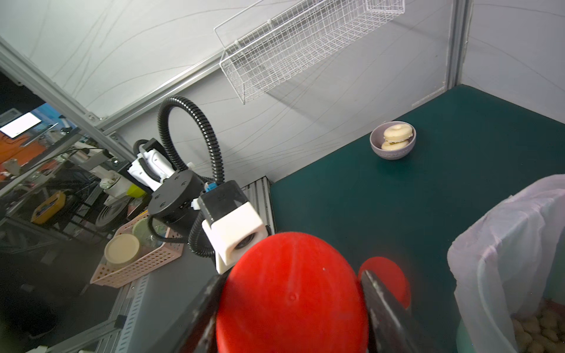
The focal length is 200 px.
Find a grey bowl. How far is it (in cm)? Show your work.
Location: (377, 138)
Endpoints: (392, 121), (392, 159)
Size in the image = 159 - 121 = 38 px
Physical size ≈ 11.4 cm
Distance = focal length × physical size / size in the image = 200 × 11.4 / 38 = 60.0 cm
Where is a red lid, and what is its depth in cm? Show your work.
Location: (293, 302)
Endpoints: (222, 292), (362, 292)
Size in the image = 362 - 222 = 140 px
Physical size ≈ 6.0 cm
Distance = focal length × physical size / size in the image = 200 × 6.0 / 140 = 8.6 cm
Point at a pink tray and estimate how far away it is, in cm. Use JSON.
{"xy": [169, 251], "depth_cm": 64.1}
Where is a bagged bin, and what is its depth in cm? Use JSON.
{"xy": [501, 255], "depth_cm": 16.5}
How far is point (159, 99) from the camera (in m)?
0.542
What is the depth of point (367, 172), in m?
0.594
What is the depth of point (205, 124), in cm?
17.6
